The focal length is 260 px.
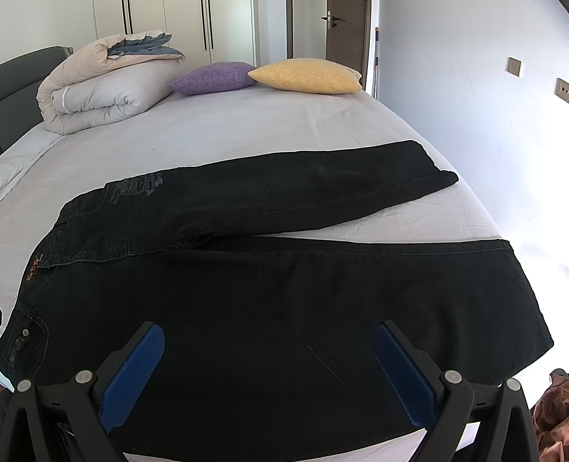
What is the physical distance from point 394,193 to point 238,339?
0.31 meters

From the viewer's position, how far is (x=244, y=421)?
0.16 meters

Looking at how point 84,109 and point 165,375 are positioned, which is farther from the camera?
point 84,109

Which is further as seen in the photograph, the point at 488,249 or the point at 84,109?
the point at 84,109

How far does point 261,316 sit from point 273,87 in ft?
3.31

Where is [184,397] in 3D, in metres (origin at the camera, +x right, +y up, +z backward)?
(-0.084, -0.141, -0.173)

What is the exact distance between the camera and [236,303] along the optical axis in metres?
0.24

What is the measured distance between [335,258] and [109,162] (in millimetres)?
635

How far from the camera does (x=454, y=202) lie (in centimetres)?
39.2

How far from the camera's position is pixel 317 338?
0.723 feet

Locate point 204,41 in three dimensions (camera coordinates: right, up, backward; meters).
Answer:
(-0.885, 2.256, -2.294)

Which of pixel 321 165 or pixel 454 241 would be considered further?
pixel 321 165

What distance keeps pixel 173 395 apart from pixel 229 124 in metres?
0.68

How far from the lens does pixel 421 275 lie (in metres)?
0.27

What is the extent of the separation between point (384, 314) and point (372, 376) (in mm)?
68

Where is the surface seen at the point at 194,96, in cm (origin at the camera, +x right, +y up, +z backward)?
(-40.4, 63.2, -102.3)

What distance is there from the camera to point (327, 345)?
8.46 inches

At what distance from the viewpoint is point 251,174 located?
420 millimetres

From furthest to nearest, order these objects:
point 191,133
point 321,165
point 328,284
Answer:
point 191,133 > point 321,165 > point 328,284

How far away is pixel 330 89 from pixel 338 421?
106.0 centimetres

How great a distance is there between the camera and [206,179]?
0.41m

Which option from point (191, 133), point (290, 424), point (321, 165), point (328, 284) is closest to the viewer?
point (290, 424)

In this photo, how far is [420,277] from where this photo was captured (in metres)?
0.27
